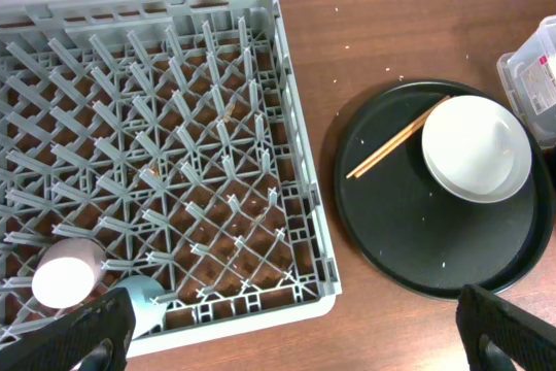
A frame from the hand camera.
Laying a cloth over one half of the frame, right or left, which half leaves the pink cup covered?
left
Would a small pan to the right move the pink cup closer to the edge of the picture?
yes
